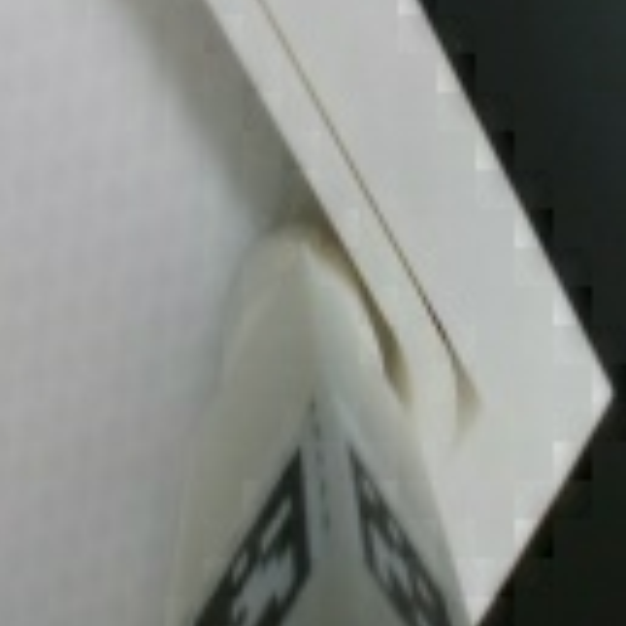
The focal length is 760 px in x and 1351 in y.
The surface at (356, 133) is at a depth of 0.145 m.
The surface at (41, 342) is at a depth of 0.171 m.
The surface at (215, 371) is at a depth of 0.176 m.
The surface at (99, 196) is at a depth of 0.168 m.
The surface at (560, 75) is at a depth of 0.173 m.
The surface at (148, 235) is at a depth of 0.170 m.
